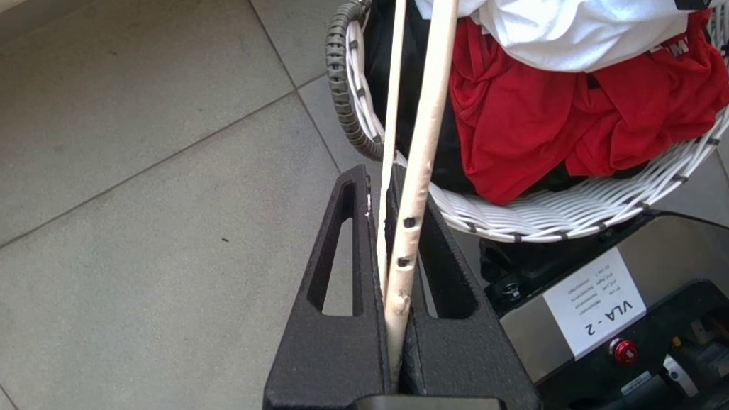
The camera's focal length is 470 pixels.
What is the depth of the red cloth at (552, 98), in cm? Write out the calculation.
Actual span: about 22.5 cm
Edges: (456, 116), (725, 66)
Apparent span = sqrt((725 - 456)^2 + (116 - 66)^2) = 274 px
Depth = focal length * actual span / apparent span = 470 * 22.5 / 274 = 38.6 cm
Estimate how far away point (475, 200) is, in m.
0.467
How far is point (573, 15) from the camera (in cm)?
31.6
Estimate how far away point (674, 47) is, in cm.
37.7
